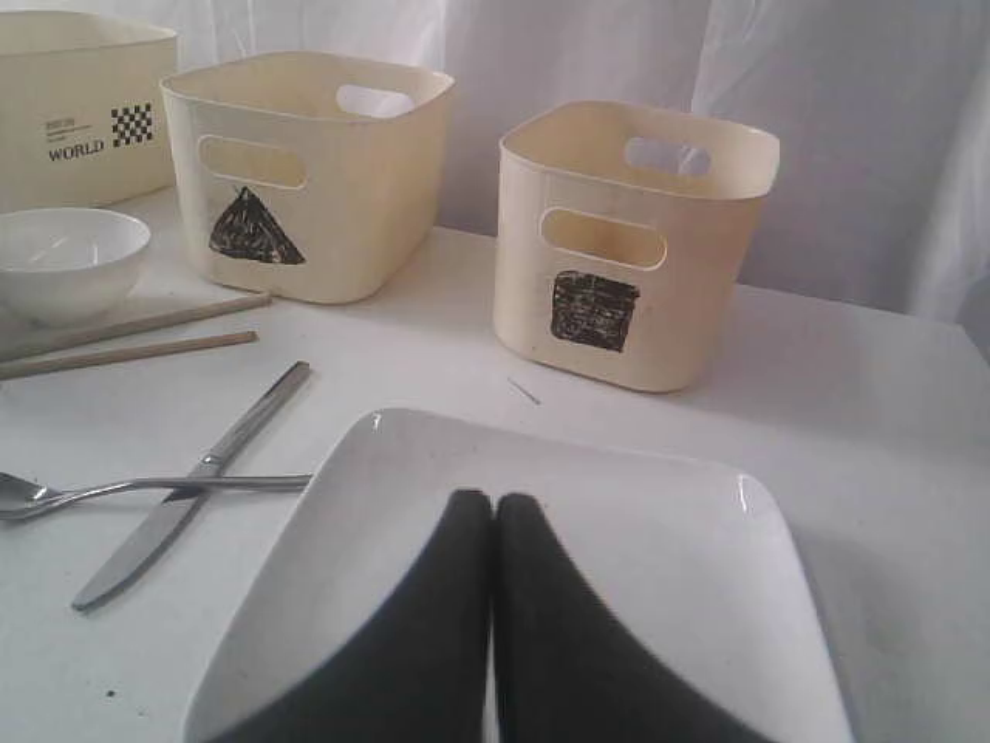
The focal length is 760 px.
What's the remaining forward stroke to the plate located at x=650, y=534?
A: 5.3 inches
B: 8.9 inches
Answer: B: 8.9 inches
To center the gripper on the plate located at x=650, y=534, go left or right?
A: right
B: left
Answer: A: right
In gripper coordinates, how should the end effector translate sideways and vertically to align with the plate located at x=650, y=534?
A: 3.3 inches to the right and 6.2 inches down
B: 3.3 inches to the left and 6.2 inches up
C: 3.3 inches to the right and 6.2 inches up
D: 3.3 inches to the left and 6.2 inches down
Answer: A: 3.3 inches to the right and 6.2 inches down
